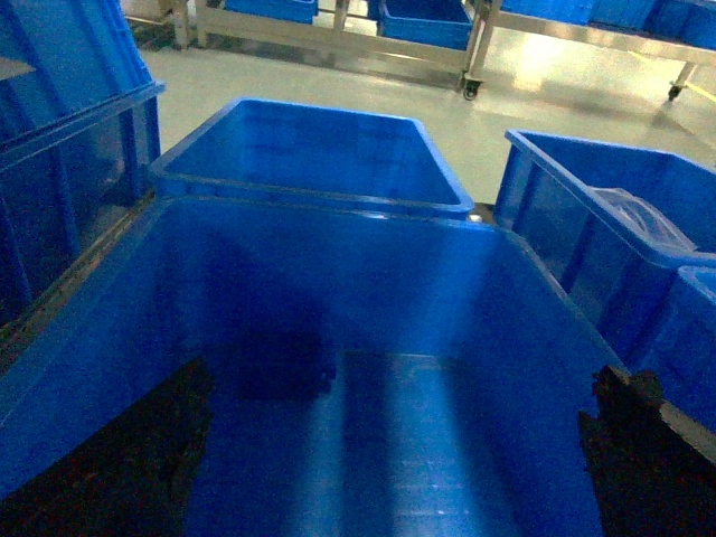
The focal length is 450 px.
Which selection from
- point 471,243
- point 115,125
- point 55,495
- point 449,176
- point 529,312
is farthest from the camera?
point 115,125

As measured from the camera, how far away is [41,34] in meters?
0.498

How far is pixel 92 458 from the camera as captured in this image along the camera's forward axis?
0.224 feet

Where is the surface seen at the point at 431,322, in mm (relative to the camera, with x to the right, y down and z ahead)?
(65, 46, 471)

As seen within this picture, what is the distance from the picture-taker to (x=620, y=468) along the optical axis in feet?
0.275

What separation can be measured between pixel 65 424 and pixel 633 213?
2.227ft

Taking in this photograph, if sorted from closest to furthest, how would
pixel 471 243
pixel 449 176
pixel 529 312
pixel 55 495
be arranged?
pixel 55 495 → pixel 529 312 → pixel 471 243 → pixel 449 176

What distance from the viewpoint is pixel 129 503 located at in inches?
2.66

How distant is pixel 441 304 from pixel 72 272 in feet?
1.442

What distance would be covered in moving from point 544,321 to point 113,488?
1.068 feet

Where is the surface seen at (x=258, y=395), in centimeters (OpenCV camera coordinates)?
(-10.1, 10.8, 41.8)

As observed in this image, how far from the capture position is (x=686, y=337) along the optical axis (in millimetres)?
395

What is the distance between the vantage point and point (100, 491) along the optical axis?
2.51 inches

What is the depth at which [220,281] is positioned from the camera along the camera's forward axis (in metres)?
0.430

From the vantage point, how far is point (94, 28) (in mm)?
596

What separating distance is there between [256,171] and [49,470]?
0.810m

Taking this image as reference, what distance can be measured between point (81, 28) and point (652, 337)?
2.472 feet

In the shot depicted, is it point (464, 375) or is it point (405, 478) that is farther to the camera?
point (464, 375)

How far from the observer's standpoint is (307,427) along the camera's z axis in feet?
1.314

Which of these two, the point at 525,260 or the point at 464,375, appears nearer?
the point at 525,260

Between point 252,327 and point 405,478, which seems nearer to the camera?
point 405,478

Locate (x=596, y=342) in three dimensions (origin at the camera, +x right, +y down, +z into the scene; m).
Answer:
(0.146, 0.041, 0.289)

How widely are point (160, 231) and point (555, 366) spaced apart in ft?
1.045
